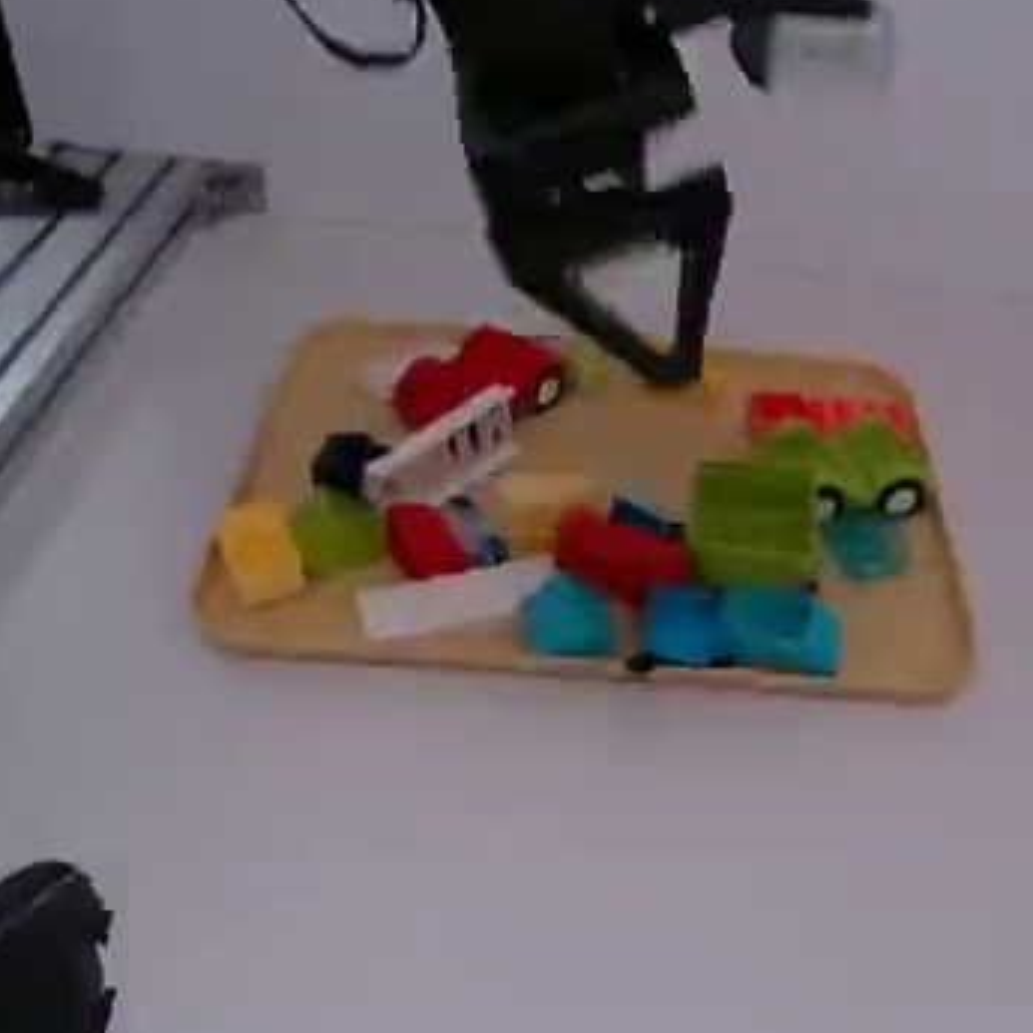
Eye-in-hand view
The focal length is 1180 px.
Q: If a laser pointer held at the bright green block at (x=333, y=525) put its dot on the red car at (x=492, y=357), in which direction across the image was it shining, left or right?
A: right
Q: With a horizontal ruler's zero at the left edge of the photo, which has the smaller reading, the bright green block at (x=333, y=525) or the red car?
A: the bright green block
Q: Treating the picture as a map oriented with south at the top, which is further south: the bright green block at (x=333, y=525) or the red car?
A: the red car
